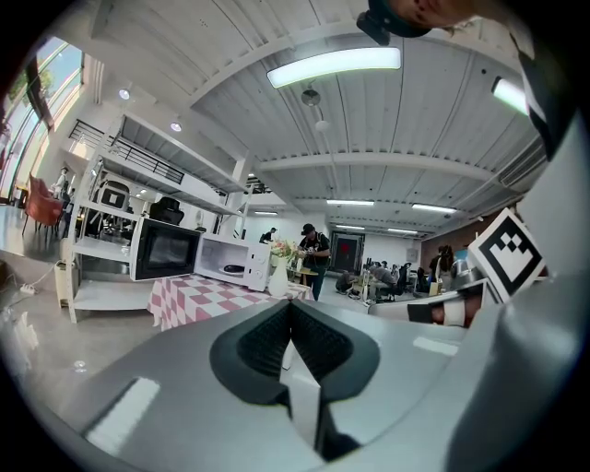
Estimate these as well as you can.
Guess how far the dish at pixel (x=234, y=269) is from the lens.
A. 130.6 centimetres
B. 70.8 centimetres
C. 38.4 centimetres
B
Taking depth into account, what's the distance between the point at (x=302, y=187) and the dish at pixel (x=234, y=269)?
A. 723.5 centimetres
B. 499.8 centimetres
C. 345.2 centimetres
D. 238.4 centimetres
C
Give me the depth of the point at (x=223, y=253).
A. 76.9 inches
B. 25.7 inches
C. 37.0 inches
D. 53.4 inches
C
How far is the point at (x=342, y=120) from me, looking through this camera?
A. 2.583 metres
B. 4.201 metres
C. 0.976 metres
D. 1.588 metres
D
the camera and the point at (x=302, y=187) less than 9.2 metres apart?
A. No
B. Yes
B
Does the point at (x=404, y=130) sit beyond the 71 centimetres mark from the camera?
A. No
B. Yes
B
